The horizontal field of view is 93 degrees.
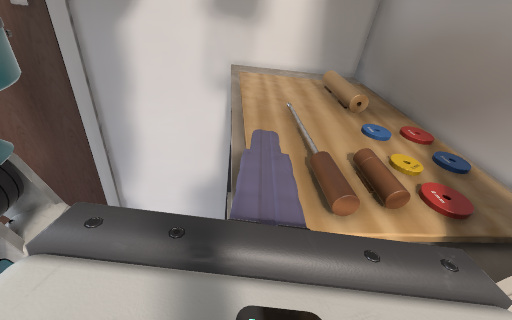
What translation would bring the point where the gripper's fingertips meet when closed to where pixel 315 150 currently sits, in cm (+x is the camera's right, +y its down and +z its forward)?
(7.3, 0.2, 11.6)

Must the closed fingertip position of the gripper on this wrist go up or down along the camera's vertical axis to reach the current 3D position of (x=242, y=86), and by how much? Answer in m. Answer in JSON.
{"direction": "up", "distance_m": 0.155}

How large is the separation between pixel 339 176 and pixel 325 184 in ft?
0.056

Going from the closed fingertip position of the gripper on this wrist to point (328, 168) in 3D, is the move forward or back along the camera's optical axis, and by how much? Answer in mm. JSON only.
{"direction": "forward", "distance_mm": 63}

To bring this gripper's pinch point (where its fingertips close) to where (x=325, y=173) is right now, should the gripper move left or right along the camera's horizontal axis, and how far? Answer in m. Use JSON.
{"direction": "right", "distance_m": 0.070}

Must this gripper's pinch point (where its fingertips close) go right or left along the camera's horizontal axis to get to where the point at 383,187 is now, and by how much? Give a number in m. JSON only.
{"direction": "right", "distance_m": 0.134}

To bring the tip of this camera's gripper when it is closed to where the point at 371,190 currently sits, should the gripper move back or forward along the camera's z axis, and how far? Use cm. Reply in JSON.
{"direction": "forward", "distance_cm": 8.0}

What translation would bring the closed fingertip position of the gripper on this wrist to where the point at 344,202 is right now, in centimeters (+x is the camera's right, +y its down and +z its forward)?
(7.9, 5.5, 2.7)

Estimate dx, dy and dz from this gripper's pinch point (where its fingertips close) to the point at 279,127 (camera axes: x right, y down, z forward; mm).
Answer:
(33, -40, 198)

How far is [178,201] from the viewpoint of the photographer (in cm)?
109.8

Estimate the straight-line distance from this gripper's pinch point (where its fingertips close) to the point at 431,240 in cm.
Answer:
20.4

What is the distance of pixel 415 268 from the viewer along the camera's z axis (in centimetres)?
7.1

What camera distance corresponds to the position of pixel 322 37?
756mm

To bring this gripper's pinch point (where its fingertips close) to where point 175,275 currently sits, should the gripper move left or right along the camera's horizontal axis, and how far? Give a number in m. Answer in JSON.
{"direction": "left", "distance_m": 0.026}

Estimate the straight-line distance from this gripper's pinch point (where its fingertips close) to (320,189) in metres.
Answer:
0.114

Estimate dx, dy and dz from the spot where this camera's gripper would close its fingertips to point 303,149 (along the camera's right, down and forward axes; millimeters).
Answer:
(63, -1, 148)

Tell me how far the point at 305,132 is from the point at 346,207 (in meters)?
0.159

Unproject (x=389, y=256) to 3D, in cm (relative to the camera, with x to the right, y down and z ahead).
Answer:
(4.1, 2.9, 7.4)

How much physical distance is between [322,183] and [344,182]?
0.024 m

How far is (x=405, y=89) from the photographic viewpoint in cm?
59.3
